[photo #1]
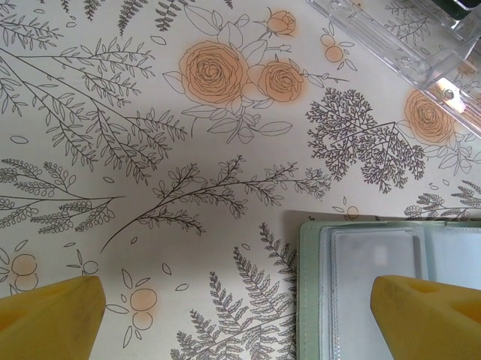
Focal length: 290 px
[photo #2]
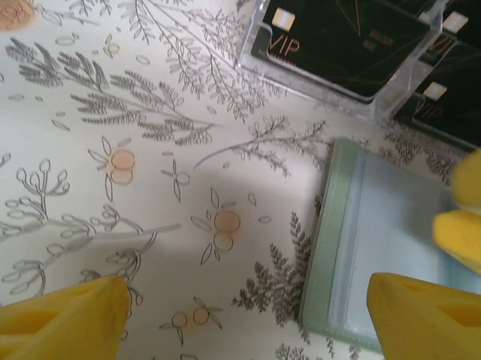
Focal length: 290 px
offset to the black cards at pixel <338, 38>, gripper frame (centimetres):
5 to the right, 7 up, 12 forward
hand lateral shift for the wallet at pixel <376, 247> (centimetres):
7 to the right
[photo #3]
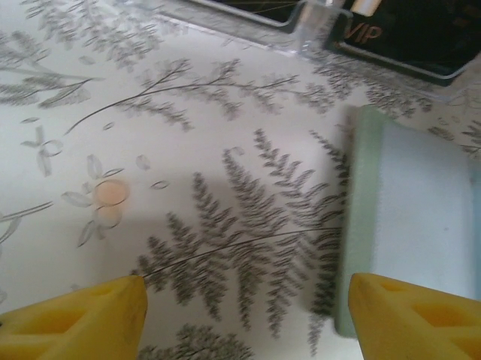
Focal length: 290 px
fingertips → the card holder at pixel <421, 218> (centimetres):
10
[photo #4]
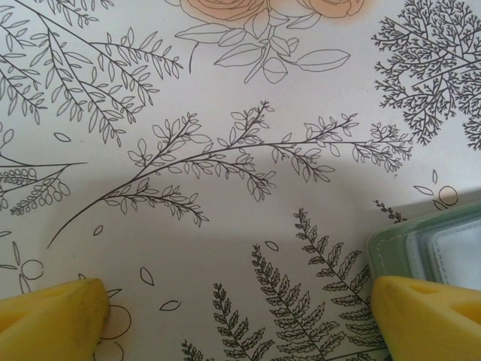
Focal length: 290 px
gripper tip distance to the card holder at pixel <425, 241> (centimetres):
6
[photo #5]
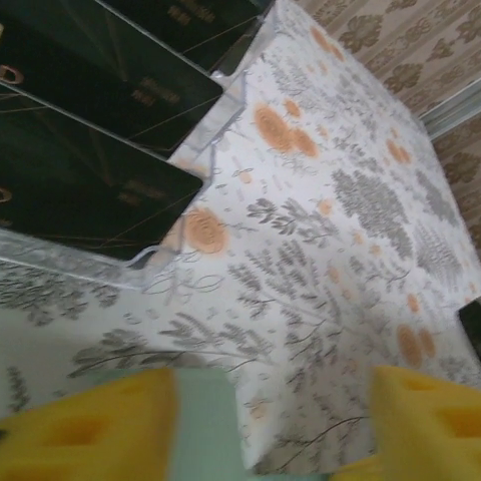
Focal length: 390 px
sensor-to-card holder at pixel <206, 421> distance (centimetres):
14
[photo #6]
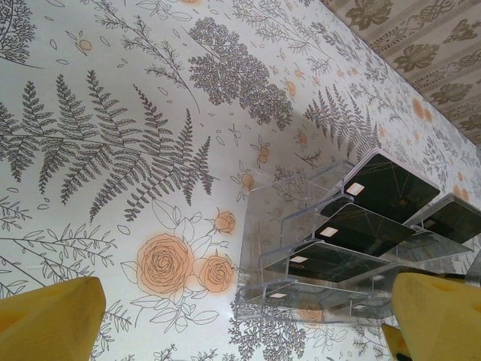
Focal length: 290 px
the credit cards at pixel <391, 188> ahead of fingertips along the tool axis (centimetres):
11
